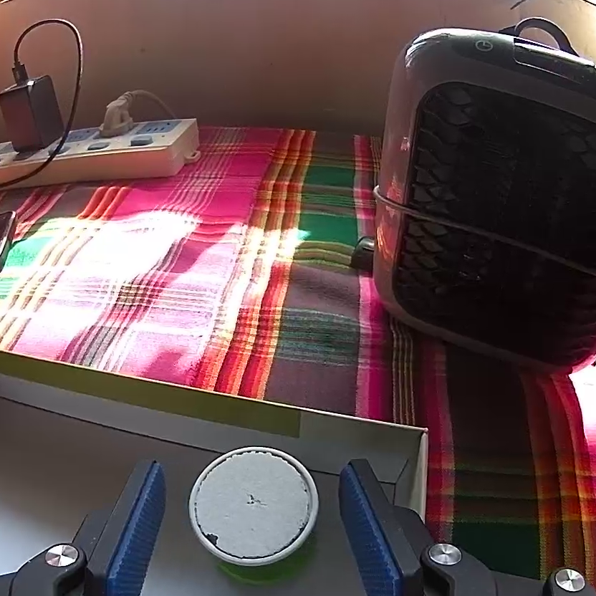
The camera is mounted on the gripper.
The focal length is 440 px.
Question: If a flashlight at the small heater seen at <524, 194> were aimed straight at the white-topped disc seen at <253, 514>, which way across the photo would its beam point, right or left?
A) right B) left
Answer: B) left

Question: If the robot finishes with the white-topped disc seen at <253, 514> and moves on to the small heater seen at <524, 194>, is its sideways motion in the image to the right or left?
A) left B) right
Answer: B) right

